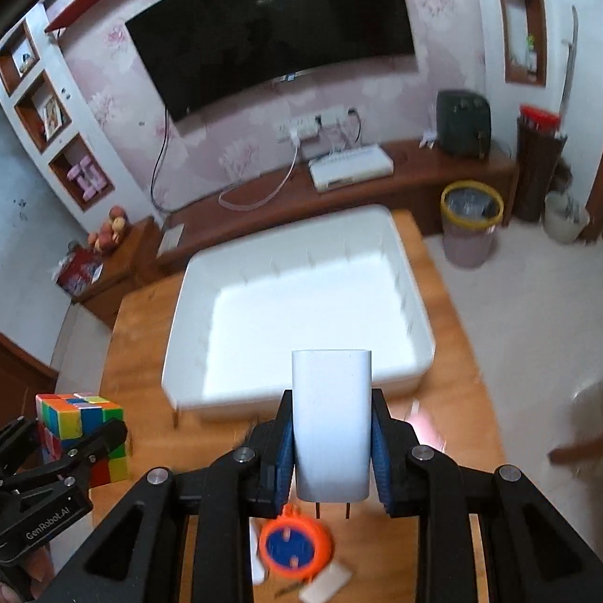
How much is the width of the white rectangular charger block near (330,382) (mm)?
26 mm
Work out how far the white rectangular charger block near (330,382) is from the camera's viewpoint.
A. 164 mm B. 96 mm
B
